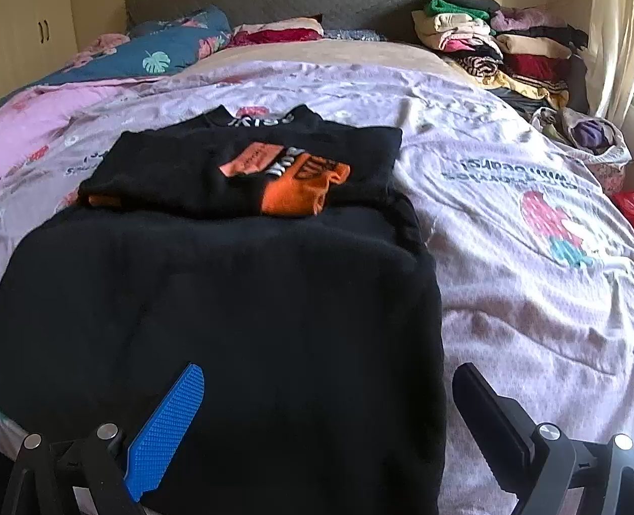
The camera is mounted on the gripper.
What's the z-distance of the black garment located at (230, 343) from the camera?
[1] 7 in
[2] 2 in
[3] 1 in
[4] 4 in
Answer: [1]
I'm trying to figure out how much farther back the bed located at (557, 278) is than the spot at (421, 365). Any idea? (Unit: inches) No need to be exact.
Answer: 2 in
how far away is the spot at (291, 467) from the camera in this shot
[1] 10 in
[2] 5 in
Answer: [2]
What's the distance from my viewpoint to the spot at (386, 213)?
[1] 10 in
[2] 6 in
[3] 17 in
[4] 3 in
Answer: [1]
distance the black garment located at (230, 343) and the bed located at (557, 278)
[1] 15 in
[2] 22 in
[3] 31 in
[4] 11 in
Answer: [4]
Checking: how far is the spot at (259, 187) from my camera right now?
[1] 10 in
[2] 66 in
[3] 19 in
[4] 36 in
Answer: [1]
please estimate depth for the spot at (124, 132)
[1] 15 in
[2] 7 in
Answer: [1]
Hey, which is nearer the camera, the spot at (416, 200) or the spot at (482, 487)?
[1] the spot at (416, 200)
[2] the spot at (482, 487)
Answer: [2]
